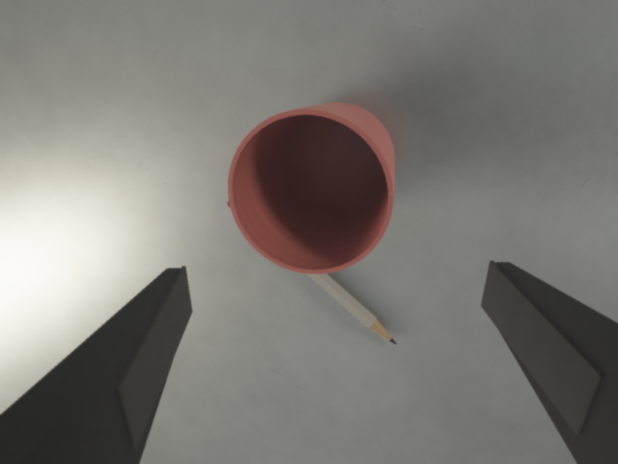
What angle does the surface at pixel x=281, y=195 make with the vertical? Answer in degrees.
Approximately 1 deg.
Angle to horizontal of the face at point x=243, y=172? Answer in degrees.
Approximately 90 deg.
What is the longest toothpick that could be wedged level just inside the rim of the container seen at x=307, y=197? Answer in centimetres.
Approximately 5.9 cm.
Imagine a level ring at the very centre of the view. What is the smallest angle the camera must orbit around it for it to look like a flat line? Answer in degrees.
Approximately 66 deg.
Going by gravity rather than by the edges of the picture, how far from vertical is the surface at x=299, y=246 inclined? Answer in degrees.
Approximately 1 deg.
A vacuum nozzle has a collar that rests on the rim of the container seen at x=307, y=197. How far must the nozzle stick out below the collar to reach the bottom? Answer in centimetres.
Approximately 6.9 cm.
